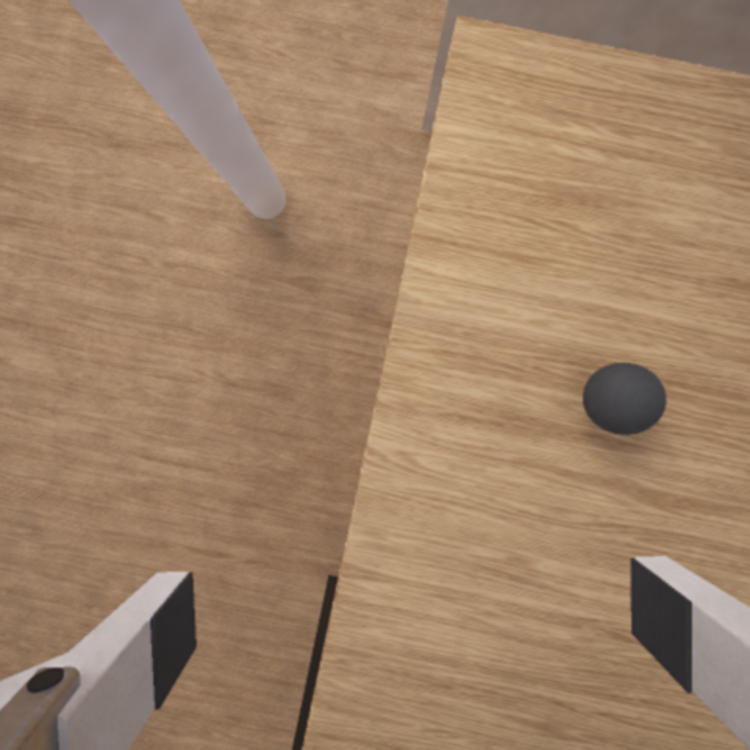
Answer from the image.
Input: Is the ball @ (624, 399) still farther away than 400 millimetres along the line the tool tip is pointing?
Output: Nope
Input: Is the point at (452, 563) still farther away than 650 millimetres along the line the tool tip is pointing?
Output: Nope
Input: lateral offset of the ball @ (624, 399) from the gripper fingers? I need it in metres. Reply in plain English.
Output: Centering the tool tip on the ball @ (624, 399) calls for a sideways translation of 0.174 metres right.
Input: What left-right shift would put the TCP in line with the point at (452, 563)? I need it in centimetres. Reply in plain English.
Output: To line the gripper up with the point at (452, 563), it needs to move 6.1 centimetres right.
